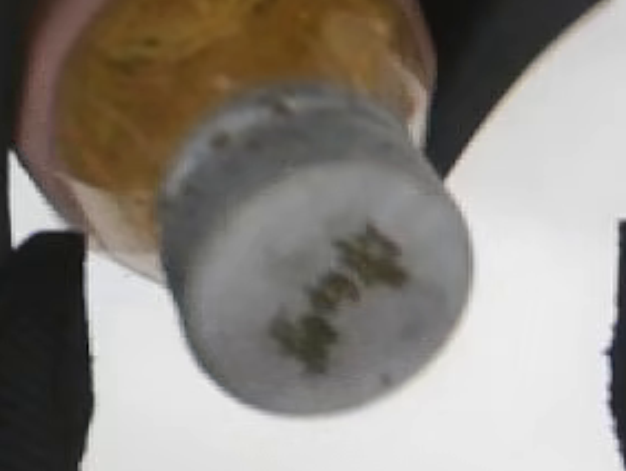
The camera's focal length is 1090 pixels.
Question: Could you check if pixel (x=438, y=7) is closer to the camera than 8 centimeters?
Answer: nope

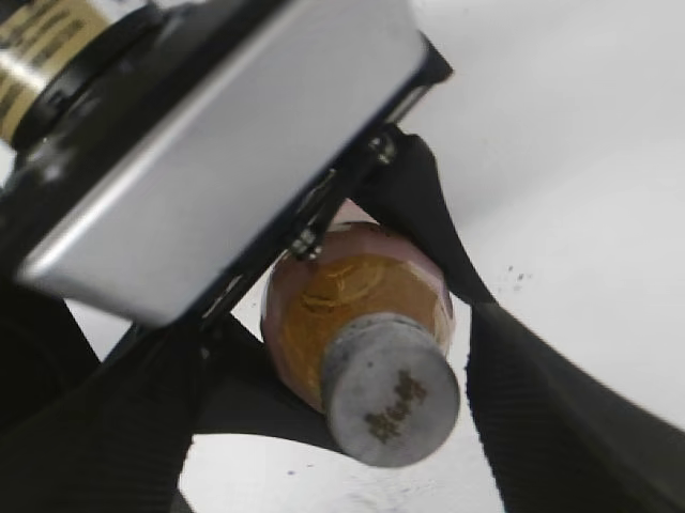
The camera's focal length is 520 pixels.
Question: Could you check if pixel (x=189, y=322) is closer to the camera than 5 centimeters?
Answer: nope

